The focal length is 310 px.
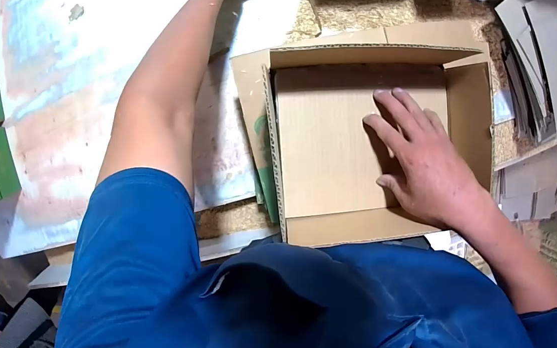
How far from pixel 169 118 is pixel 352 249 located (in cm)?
21.9

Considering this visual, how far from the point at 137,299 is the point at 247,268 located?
76 millimetres

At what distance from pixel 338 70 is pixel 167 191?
26.5 centimetres

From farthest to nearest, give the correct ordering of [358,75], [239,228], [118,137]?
[239,228] → [358,75] → [118,137]

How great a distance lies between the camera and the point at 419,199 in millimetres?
308

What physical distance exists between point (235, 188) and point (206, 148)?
0.343 ft

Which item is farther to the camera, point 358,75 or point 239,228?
point 239,228

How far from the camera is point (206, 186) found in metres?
0.64

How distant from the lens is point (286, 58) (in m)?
0.36

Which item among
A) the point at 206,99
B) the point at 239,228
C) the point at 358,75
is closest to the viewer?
the point at 358,75

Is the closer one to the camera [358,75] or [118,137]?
[118,137]

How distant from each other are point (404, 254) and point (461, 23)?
1.366 feet

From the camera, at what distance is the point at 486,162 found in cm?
30.9

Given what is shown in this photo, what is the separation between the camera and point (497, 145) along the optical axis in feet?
2.19

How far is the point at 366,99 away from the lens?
37.8 cm

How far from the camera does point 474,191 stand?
0.929 feet

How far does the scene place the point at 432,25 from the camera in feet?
1.38

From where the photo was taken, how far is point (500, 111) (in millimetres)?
620

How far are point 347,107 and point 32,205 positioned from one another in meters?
0.82

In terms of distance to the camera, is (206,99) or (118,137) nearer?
(118,137)

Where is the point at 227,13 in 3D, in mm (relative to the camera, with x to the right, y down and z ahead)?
(-105, -328, 561)

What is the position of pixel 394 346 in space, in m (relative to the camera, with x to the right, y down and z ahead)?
(0.073, 0.110, 0.163)

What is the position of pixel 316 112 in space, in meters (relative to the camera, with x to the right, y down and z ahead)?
(0.047, -0.076, 0.373)
